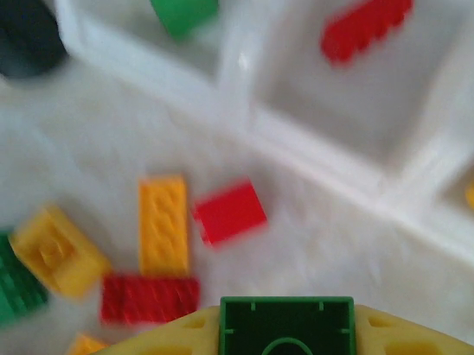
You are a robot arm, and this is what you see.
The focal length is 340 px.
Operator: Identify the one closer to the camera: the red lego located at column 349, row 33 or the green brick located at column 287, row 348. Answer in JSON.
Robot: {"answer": "green brick"}
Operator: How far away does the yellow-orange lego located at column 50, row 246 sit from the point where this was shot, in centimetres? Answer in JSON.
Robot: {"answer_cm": 22}
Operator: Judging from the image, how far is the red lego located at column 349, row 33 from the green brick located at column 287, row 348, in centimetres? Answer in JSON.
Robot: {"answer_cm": 21}
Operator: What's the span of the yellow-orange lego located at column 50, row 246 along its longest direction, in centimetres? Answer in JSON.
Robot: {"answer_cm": 6}
